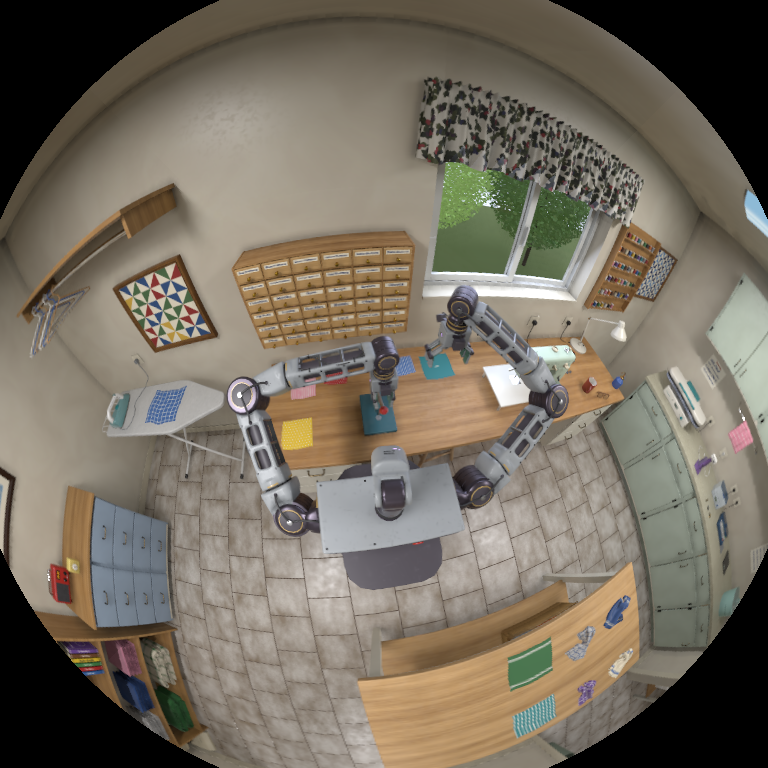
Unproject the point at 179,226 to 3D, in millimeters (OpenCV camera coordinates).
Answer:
(-867, -668, 664)

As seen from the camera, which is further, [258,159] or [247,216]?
[247,216]

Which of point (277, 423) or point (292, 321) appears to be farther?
point (277, 423)

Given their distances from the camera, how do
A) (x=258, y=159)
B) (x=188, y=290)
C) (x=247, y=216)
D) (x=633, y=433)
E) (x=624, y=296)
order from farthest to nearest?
(x=633, y=433), (x=624, y=296), (x=188, y=290), (x=247, y=216), (x=258, y=159)

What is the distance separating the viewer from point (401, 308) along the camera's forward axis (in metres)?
1.089

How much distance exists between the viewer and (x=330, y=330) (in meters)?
1.116

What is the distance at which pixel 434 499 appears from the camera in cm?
55.8

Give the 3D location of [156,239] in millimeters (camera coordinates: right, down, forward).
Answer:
(-1014, -644, 656)

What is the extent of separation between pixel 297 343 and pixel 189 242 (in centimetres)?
72.1

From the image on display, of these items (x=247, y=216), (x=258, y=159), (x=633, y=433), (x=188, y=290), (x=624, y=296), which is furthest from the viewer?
(x=633, y=433)

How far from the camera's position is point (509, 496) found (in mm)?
1698

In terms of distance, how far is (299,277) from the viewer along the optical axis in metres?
0.868

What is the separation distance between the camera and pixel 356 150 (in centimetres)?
63.0

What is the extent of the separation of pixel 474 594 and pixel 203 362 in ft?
7.948

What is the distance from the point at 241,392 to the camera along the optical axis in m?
0.577

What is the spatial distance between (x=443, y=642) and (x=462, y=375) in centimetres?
167.2

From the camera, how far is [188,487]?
162.7 cm

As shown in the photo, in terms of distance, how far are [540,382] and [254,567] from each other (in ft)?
6.788

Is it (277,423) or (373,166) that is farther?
(277,423)

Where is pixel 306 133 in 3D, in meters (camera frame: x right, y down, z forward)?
(-0.272, -0.878, 0.537)

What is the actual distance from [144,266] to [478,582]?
2764 millimetres

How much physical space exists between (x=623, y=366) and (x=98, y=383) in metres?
5.358

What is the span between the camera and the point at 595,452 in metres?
1.866
